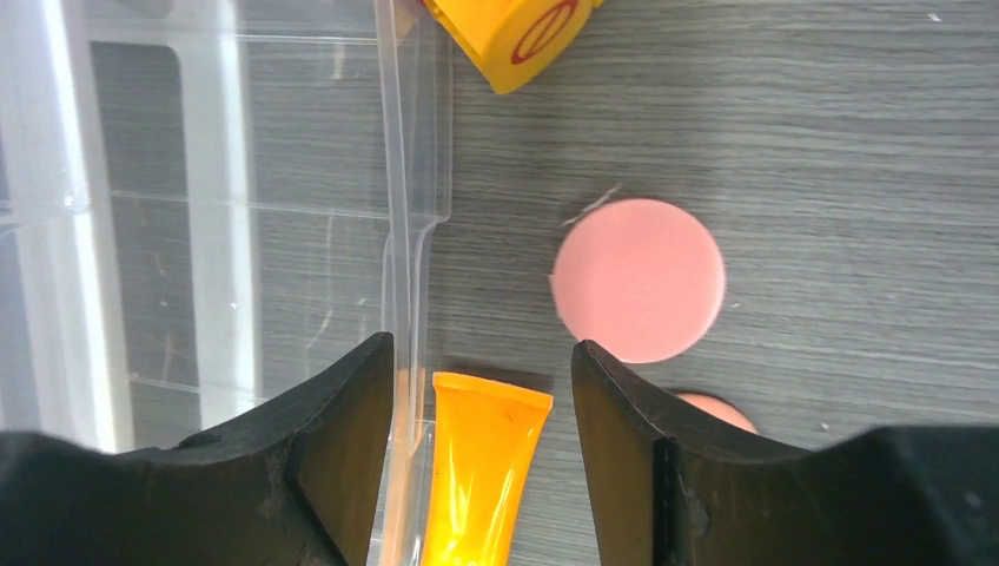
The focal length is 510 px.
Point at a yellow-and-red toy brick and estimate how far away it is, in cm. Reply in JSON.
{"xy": [507, 35], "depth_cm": 12.5}
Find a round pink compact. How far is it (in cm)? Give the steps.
Position in the image: (637, 278)
Edge pixels: (563, 242), (717, 316)
Span in the image = √((717 − 563)² + (316 − 242)²) = 171 px
Actual span ≈ 5.5 cm
Depth = focal length × actual span ÷ span in the image = 510 × 5.5 ÷ 171 = 16.4 cm
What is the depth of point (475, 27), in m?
0.120
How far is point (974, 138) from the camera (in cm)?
15.3
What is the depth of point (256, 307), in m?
0.216
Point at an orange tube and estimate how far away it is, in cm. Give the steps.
Position in the image: (483, 471)
Edge pixels: (432, 468), (527, 475)
Span in the image = √((527 − 432)² + (475 − 468)²) = 95 px
Actual span ≈ 3.6 cm
Depth = focal length × actual span ÷ span in the image = 510 × 3.6 ÷ 95 = 19.3 cm
